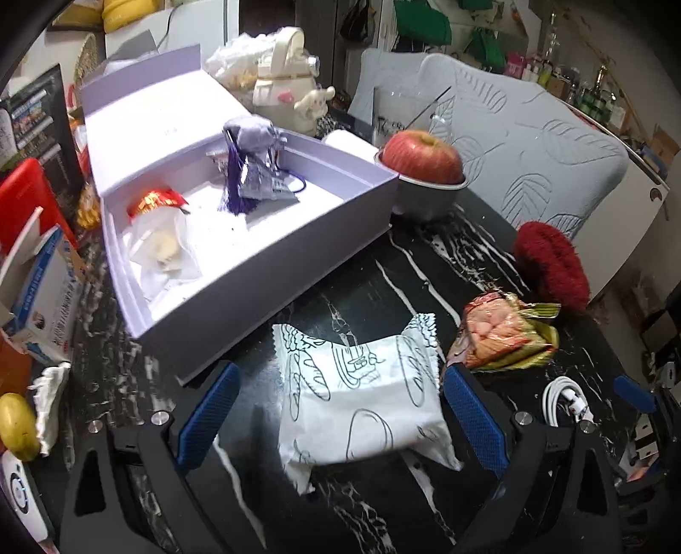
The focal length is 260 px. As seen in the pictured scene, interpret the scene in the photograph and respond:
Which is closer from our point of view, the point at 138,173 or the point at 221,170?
the point at 138,173

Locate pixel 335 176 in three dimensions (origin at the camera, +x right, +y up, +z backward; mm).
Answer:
(-4, 114, -251)

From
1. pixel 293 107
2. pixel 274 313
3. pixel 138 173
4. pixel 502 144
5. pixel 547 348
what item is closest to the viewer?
pixel 547 348

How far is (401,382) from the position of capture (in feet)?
0.32

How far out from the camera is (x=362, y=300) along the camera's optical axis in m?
0.19

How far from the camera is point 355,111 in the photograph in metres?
0.79

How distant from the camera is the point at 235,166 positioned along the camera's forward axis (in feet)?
0.74

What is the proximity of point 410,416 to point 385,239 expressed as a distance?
17.3cm

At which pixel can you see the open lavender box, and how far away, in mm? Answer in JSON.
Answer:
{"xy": [238, 222], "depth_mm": 233}

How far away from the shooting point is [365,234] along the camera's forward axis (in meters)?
0.21

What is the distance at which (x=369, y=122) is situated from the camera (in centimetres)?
74.1

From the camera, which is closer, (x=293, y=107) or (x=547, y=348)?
(x=547, y=348)

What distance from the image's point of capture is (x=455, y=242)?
0.24 metres

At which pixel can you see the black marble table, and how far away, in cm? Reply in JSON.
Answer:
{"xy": [375, 290], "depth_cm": 19.7}

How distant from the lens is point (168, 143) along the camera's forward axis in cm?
22.6

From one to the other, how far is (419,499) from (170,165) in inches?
14.74

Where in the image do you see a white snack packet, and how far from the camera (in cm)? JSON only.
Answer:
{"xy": [362, 391], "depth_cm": 9.8}

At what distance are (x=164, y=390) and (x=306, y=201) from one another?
0.708 feet

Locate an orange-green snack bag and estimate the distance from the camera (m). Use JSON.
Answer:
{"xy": [502, 335], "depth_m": 0.113}

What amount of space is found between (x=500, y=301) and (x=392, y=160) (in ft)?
0.51

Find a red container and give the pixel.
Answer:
[21, 204]

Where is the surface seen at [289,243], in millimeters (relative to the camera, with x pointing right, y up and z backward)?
(-29, 26, -149)

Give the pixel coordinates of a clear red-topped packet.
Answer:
(161, 230)
